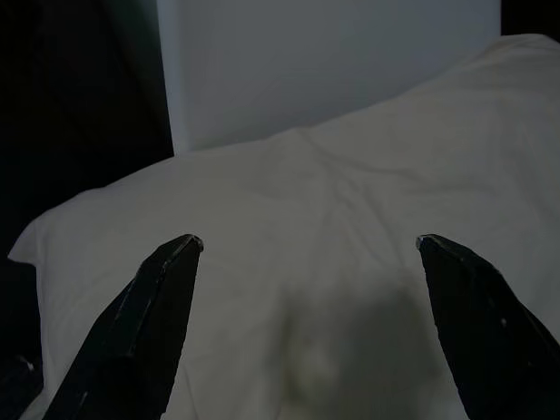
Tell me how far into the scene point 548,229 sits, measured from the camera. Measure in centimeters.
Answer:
27.9
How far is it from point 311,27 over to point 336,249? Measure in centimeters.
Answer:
23.4
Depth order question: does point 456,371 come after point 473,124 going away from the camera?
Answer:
No.
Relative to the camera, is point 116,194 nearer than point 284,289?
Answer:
No.
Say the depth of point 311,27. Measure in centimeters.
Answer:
37.3
